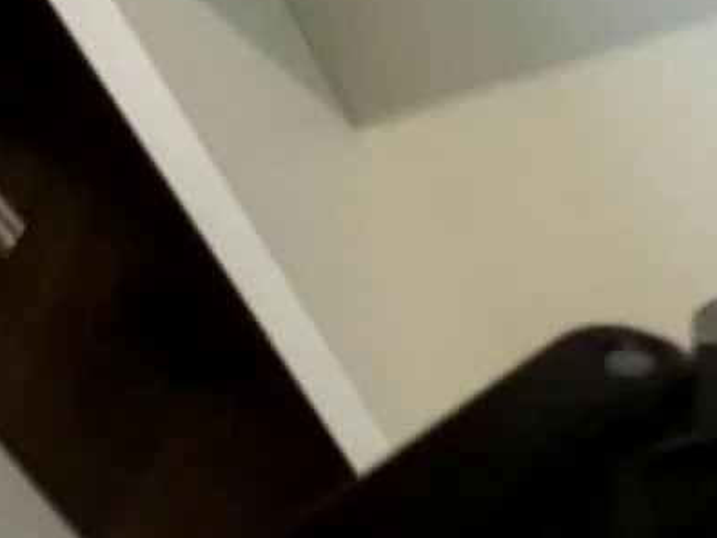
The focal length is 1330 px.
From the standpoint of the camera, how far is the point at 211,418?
44.9 cm

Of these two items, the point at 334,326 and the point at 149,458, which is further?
the point at 149,458

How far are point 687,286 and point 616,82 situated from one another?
8.1cm

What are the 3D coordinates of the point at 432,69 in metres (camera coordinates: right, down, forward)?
(0.022, -0.060, 0.405)

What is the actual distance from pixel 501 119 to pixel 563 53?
0.030m

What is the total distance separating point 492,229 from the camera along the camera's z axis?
0.436 metres

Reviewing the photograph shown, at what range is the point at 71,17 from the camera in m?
0.303

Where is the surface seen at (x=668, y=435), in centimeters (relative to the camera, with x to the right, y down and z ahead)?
(2.7, 1.5, 11.6)

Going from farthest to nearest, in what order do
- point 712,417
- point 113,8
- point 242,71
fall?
point 242,71 > point 113,8 > point 712,417

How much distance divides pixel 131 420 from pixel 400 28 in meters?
0.137

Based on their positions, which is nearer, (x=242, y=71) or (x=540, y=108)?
(x=242, y=71)

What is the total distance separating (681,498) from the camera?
0.391ft

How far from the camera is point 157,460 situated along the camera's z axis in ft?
1.367

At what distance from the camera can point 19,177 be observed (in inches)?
15.49

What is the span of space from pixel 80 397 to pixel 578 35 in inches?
6.76

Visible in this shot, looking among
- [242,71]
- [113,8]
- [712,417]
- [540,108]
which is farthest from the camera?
[540,108]

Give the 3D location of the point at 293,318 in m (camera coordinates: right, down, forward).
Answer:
(-0.015, 0.012, 0.346)

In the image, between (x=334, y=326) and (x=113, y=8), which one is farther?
(x=334, y=326)

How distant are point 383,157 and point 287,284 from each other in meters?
0.096

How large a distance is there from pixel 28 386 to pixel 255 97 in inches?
3.71

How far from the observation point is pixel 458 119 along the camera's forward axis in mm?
413

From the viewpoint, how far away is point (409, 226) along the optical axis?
0.436m

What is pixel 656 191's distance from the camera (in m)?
0.417
